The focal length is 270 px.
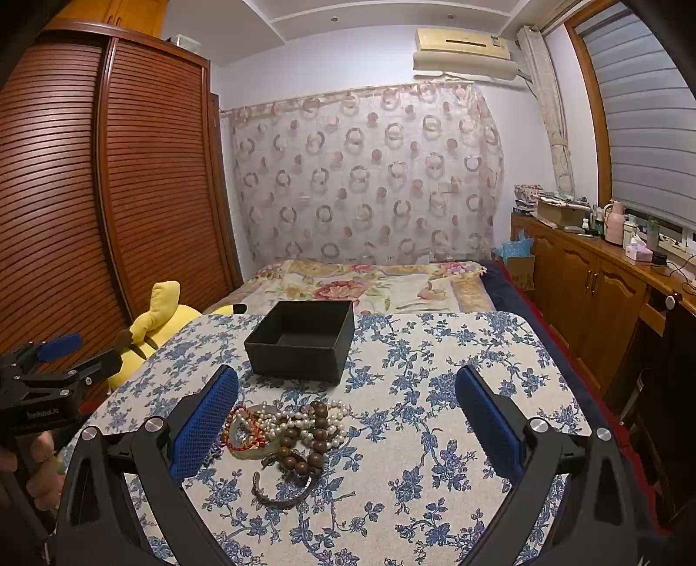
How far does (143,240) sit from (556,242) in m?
2.173

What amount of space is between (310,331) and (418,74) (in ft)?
7.425

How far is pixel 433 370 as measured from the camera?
1.095 feet

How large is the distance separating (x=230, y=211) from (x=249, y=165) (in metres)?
0.454

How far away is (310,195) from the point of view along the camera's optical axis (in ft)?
7.022

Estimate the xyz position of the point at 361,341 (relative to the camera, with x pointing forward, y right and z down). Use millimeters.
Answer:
(415, 23, 75)

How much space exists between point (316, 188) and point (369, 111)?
0.799 m

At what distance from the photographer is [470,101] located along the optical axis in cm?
158.7

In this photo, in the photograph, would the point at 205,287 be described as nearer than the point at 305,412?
No

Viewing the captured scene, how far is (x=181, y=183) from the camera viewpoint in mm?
1024

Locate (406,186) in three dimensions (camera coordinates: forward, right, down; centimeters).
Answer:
(200.2, 48.2, -85.6)

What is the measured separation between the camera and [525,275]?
159.6 centimetres

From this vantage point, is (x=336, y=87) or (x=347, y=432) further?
(x=336, y=87)

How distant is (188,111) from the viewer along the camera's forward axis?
3.123 feet

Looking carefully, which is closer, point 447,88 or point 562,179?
point 562,179

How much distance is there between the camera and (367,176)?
2017mm

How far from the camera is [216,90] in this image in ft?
6.019

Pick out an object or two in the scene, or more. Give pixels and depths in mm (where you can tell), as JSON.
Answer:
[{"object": "dark metal cuff", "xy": [283, 490], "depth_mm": 197}, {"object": "cluttered wooden cabinet", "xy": [609, 279]}]
